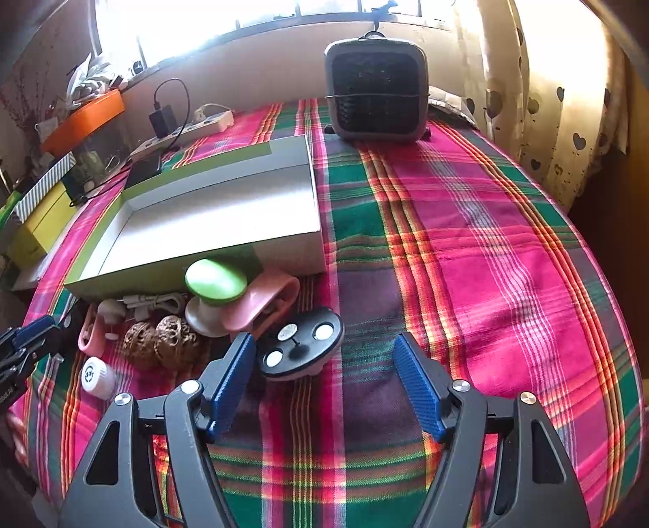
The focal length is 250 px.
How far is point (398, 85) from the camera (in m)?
0.204
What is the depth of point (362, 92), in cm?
22.1
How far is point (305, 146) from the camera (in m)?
0.228
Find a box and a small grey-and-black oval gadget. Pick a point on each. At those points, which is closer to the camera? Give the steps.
Box: at (244, 208), depth ~ 21.1 cm
Small grey-and-black oval gadget: at (305, 343), depth ~ 10.8 cm
Depths: 10.8 < 21.1
Closer: small grey-and-black oval gadget
